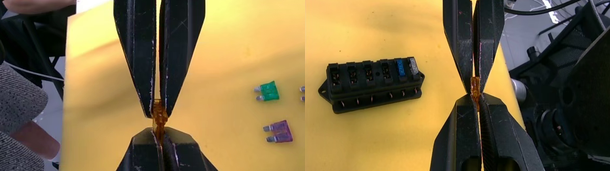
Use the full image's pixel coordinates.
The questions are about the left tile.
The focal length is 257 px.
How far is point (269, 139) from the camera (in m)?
0.208
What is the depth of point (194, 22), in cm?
9.3
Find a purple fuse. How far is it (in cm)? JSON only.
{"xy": [278, 131], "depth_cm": 20.7}
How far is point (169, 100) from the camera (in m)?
0.096
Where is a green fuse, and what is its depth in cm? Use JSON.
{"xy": [268, 90], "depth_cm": 23.1}
